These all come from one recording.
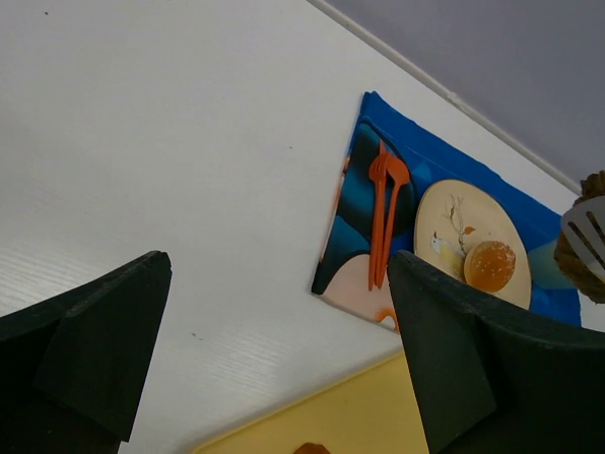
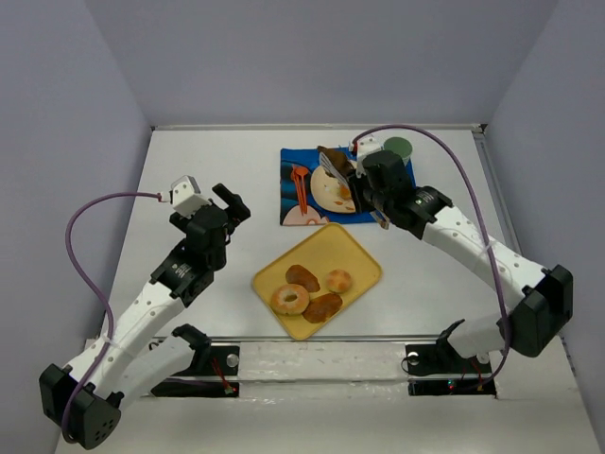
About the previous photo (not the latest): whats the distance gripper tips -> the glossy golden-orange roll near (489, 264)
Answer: 15.5 in.
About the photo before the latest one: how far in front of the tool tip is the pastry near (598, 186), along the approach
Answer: 4.8 in.
